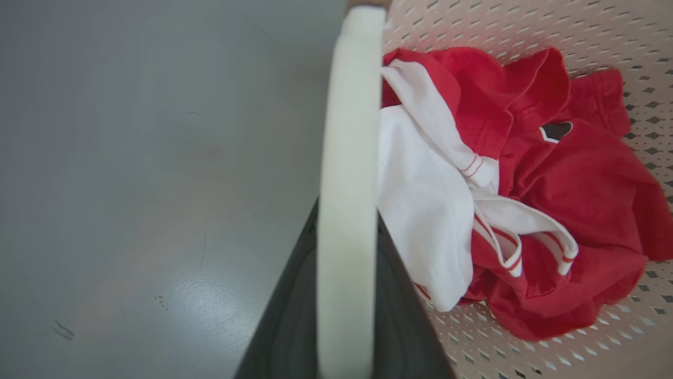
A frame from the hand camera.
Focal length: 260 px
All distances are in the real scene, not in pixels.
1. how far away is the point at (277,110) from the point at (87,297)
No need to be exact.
0.27 m.
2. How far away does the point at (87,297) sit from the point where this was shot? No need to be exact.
0.25 m.
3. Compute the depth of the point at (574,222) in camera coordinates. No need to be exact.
0.18 m.
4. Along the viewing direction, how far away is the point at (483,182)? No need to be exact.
0.16 m.
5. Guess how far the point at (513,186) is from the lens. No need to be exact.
0.19 m.
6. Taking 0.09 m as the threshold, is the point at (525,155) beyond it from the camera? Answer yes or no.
Yes.
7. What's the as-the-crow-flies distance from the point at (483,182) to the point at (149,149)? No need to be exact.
0.30 m.
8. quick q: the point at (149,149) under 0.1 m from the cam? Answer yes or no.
No.
